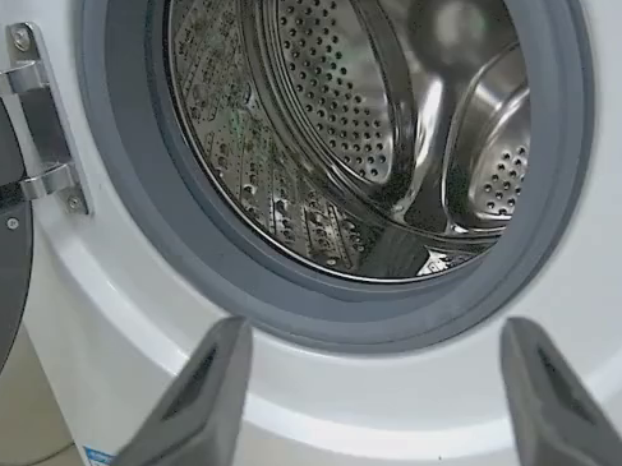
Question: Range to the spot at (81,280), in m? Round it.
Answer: The spot at (81,280) sits 0.53 m from the camera.

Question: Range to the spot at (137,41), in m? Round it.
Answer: The spot at (137,41) sits 0.46 m from the camera.

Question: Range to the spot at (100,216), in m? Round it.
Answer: The spot at (100,216) sits 0.51 m from the camera.

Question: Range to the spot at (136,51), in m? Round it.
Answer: The spot at (136,51) sits 0.46 m from the camera.

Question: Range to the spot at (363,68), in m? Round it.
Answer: The spot at (363,68) sits 0.73 m from the camera.

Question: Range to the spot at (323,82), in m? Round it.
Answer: The spot at (323,82) sits 0.73 m from the camera.

